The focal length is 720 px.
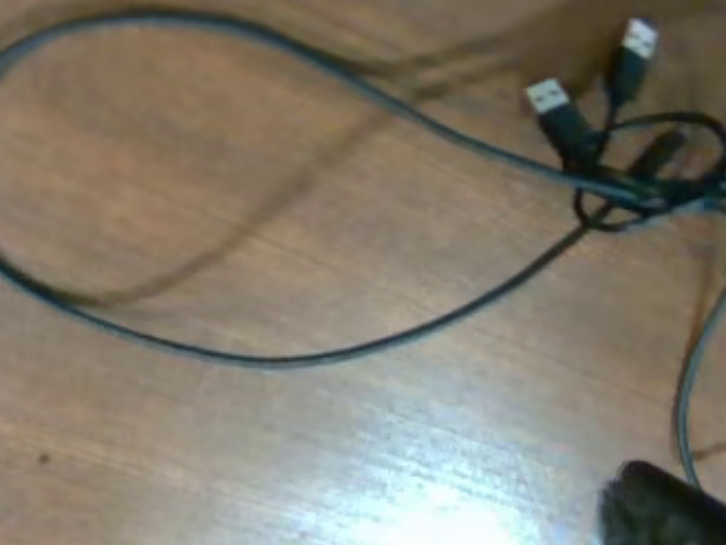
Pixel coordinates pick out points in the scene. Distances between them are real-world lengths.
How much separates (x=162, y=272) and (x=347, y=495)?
12.8 centimetres

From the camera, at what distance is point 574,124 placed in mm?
274

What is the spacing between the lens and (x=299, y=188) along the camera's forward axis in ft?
0.873

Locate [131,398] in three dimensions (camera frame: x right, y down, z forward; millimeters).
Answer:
(-91, 49, 276)

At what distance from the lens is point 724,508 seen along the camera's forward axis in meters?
0.084

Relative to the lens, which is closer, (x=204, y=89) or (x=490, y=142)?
(x=204, y=89)

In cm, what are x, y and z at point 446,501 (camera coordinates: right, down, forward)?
(3.6, 10.1, 32.7)

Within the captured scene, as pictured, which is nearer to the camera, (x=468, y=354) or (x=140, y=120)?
(x=140, y=120)

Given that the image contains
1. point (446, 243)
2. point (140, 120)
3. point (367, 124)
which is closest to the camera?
point (140, 120)

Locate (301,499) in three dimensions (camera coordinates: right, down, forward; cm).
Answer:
(-2.7, 9.7, 30.9)

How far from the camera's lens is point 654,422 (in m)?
0.339

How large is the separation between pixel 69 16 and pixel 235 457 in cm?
18.2

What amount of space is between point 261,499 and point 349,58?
0.602 ft

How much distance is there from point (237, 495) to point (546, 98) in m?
0.202

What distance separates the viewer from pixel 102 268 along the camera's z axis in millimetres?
257

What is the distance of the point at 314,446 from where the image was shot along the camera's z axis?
0.991 ft

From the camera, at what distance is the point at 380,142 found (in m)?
0.268

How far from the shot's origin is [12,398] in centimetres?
26.4

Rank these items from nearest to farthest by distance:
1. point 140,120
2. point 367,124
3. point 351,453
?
point 140,120 < point 367,124 < point 351,453

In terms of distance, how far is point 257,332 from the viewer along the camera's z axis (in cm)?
28.0

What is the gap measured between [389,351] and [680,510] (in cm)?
21.1

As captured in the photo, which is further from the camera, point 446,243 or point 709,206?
point 709,206

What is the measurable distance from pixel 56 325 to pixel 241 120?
4.09 inches
